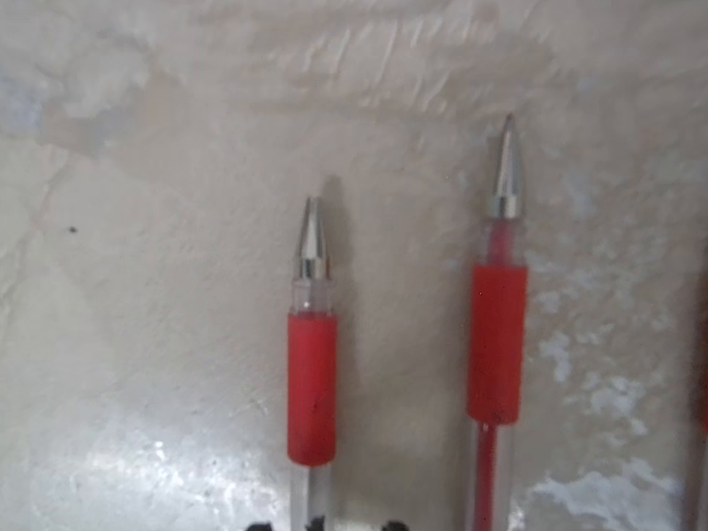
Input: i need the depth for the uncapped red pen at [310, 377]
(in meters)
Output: Its depth is about 0.102 m.
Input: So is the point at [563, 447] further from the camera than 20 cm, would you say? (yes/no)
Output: No.
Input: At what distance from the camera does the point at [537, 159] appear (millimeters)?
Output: I'd say 101 mm.
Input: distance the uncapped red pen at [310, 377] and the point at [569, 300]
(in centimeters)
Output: approx 5.5 cm
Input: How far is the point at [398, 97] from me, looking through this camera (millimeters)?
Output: 101 mm, roughly.
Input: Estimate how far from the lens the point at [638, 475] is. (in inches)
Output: Somewhere near 4.2 in.
